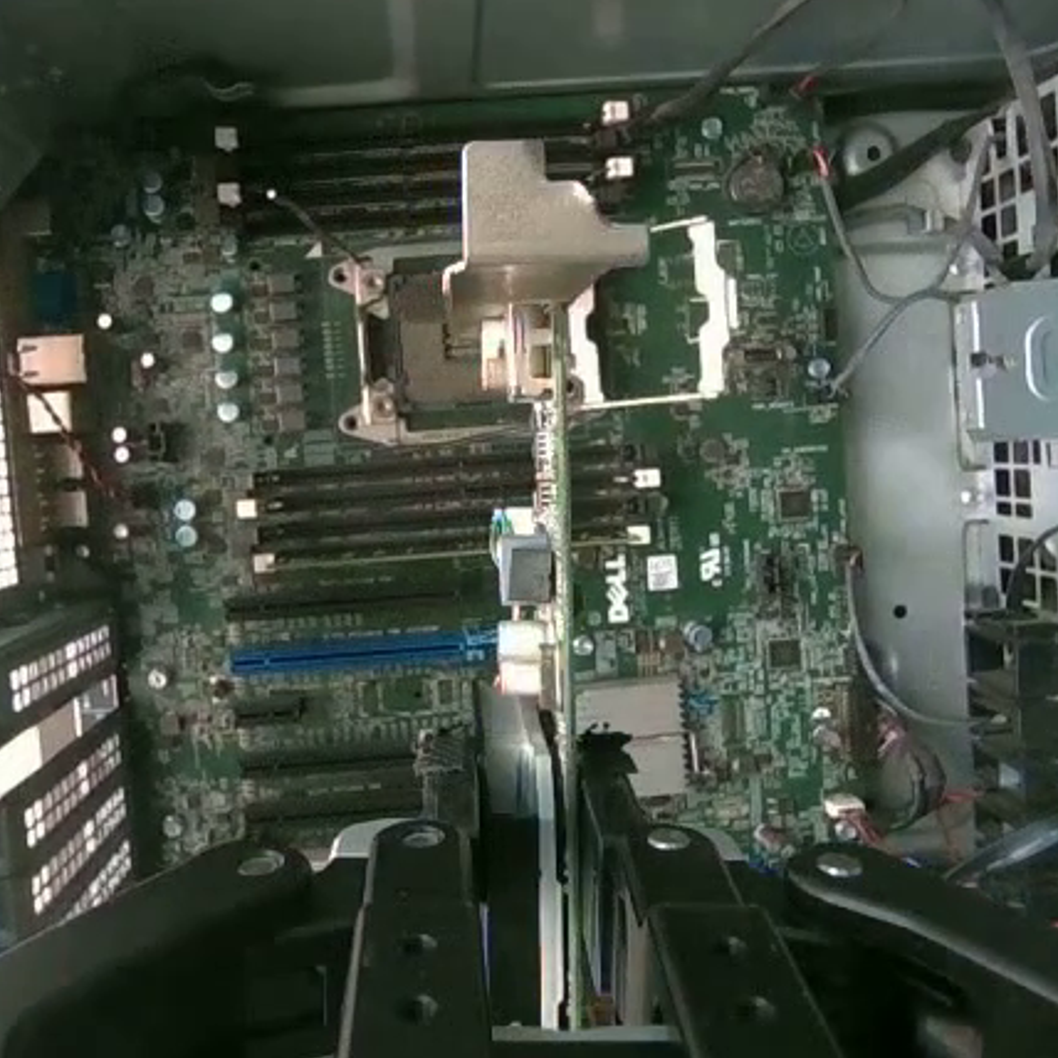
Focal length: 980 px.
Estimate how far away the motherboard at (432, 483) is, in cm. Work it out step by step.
Physical size ≈ 28.7 cm
Edge pixels: (96, 496), (842, 469)
Apparent size = √((842 − 96)² + (496 − 469)²) = 746 px
Depth = focal length × physical size / apparent size = 980 × 28.7 / 746 = 37.7 cm
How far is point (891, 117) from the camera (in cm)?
39.1
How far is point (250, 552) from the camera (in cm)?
37.4
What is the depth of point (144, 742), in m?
0.38
